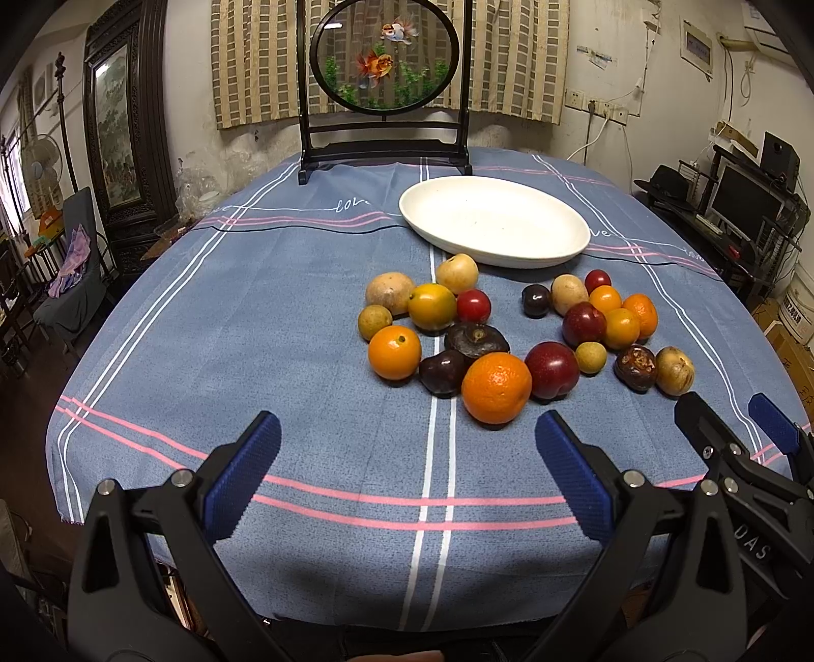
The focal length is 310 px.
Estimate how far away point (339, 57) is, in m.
0.45
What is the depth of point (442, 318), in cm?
24.5
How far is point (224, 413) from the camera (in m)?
0.19
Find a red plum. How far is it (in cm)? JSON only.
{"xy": [552, 369], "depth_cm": 19.0}
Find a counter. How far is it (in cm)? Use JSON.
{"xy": [229, 316], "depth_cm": 27.0}
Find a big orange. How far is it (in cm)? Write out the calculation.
Location: (496, 388)
Opposite edges: (476, 420), (515, 356)
Span in pixels = √((515 - 476)² + (420 - 356)²) = 75 px
Actual span ≈ 4.5 cm
Depth = focal length × actual span / span in pixels = 310 × 4.5 / 75 = 18.6 cm
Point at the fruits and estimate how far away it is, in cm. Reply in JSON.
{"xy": [481, 341], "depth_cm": 22.2}
